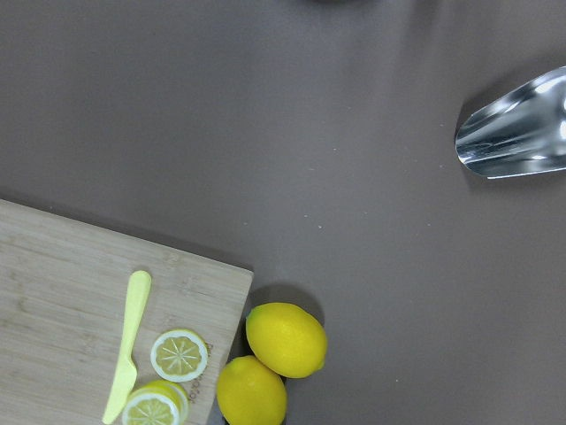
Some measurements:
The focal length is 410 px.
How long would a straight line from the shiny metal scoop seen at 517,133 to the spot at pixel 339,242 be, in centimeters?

around 21.3 centimetres

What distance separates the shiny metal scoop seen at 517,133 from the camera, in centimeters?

around 41.5 centimetres

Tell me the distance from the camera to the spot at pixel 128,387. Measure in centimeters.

around 42.9 centimetres

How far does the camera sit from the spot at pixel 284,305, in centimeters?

around 41.4 centimetres

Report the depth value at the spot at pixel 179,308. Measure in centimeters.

around 42.5 centimetres

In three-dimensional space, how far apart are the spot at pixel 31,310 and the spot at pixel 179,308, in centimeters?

around 15.1 centimetres

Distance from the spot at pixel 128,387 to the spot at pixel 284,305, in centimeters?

around 18.7 centimetres

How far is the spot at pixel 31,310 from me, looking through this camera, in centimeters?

around 41.8 centimetres

